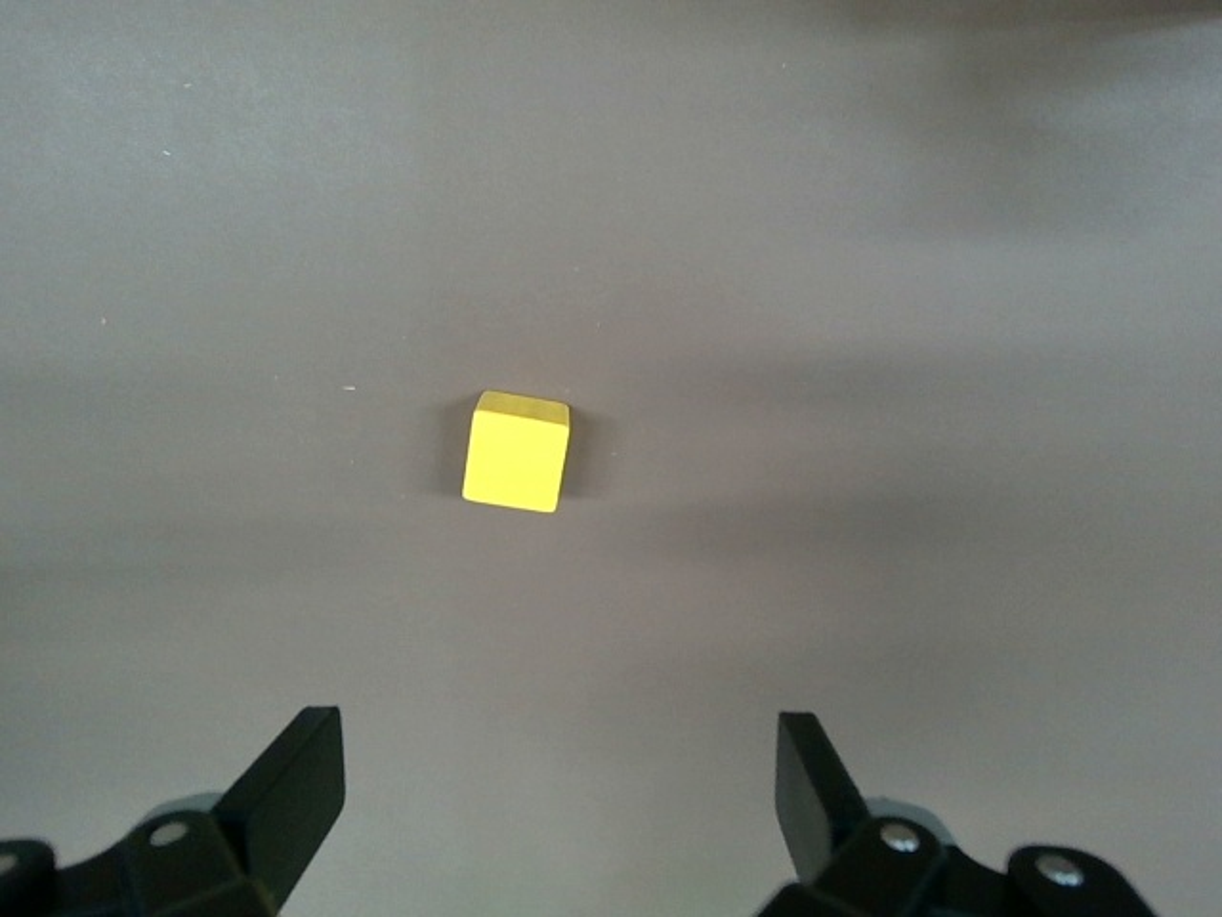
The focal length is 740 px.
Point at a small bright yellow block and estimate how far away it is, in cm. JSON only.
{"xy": [520, 434], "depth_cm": 37.5}
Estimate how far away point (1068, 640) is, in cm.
49.4
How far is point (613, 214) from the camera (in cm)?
39.2
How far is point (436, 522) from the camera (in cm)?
43.8
